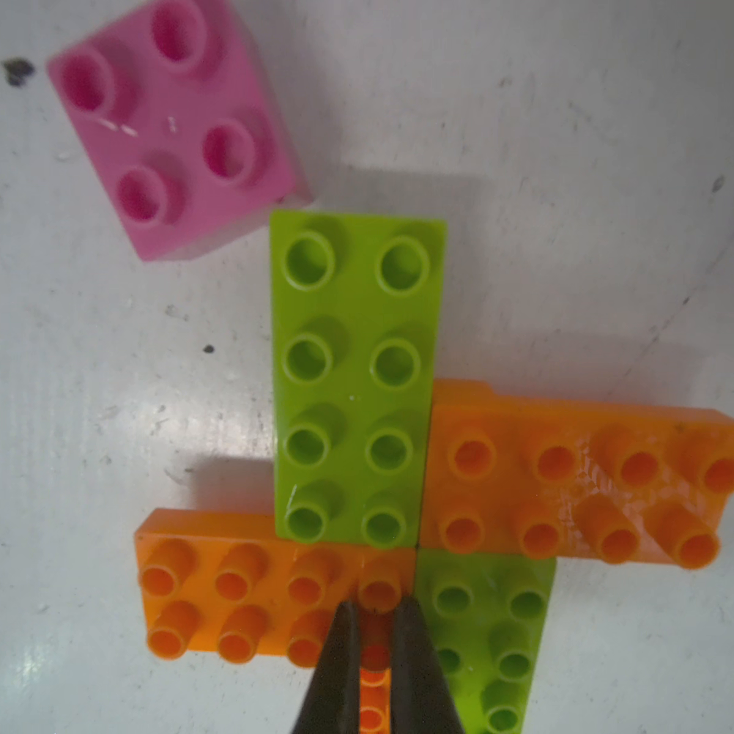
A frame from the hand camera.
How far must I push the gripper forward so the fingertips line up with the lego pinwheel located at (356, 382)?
~1.1 centimetres

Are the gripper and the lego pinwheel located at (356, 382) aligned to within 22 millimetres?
no

